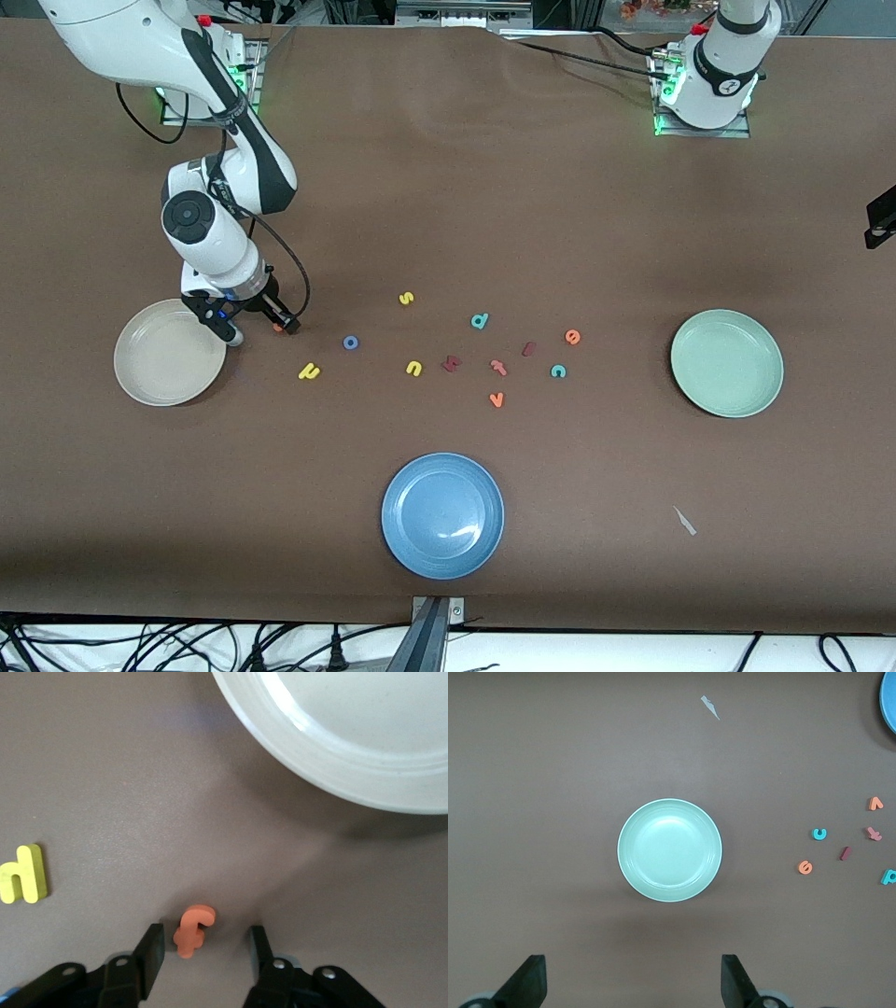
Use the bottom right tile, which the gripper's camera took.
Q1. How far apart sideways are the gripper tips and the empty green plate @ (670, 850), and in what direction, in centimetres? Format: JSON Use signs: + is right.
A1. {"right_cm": 4.3}

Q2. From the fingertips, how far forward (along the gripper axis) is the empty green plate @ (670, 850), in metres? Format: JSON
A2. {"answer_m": 0.417}

